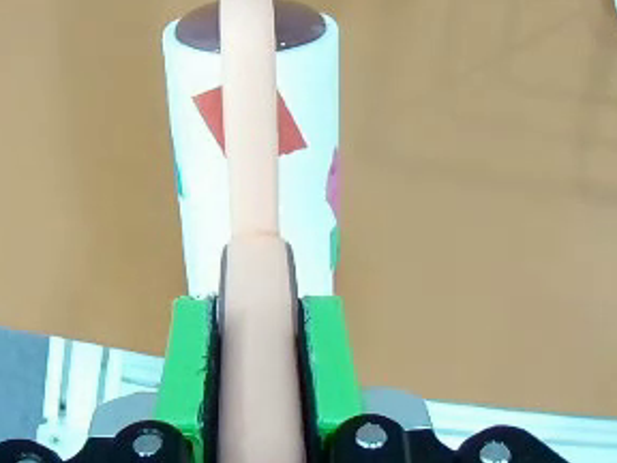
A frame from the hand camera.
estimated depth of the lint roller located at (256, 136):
15.2 centimetres
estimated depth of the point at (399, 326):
47.6 centimetres
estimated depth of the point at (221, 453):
12.2 centimetres
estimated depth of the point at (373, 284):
46.5 centimetres
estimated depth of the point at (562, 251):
46.3 centimetres
